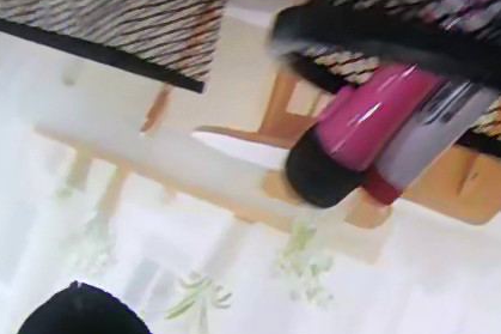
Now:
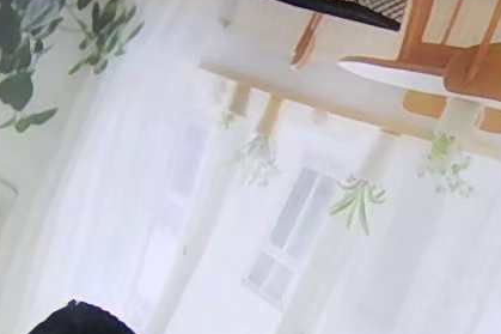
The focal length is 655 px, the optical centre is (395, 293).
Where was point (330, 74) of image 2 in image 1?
[183, 146]
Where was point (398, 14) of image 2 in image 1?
[199, 71]
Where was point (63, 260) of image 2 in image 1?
out of view
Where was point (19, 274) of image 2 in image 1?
out of view
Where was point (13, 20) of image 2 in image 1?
out of view
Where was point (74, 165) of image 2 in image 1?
out of view
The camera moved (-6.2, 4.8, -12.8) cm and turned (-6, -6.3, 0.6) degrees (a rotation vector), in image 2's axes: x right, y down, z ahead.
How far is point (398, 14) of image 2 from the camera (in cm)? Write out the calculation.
Match in image 1: (199, 71)
Lens distortion: small
Without the rotation = (199, 71) rotated by (6, 6.3, -0.6) degrees = (266, 0)
Shift in x = 266 − 398 = -132 px
Pixels from centre = 266 − 395 = -129 px
Depth = (focal length × move right − pixels from centre × move ahead) ÷ shift = (655 × (-6.2) − (-129) × (-12.8)) ÷ (-132) = (-4061 − 1651.2) ÷ (-132) = -5712.2 ÷ (-132) = 43.3 cm
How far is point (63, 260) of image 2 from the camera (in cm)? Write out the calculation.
Match in image 1: out of view, so can't triangulate
Depth ≈ 98.2 cm
